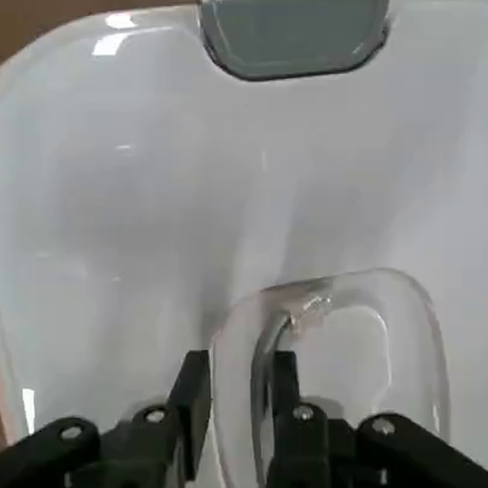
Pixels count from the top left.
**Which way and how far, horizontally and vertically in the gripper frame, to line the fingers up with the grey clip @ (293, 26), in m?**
0.016 m right, 0.114 m up.

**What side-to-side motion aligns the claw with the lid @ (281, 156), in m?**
0.012 m right.

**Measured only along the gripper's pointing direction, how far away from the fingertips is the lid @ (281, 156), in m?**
About 0.015 m.

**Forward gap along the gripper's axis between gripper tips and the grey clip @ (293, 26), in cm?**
About 1.4 cm.

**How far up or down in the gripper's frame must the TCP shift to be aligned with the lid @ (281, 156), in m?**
0.071 m up.

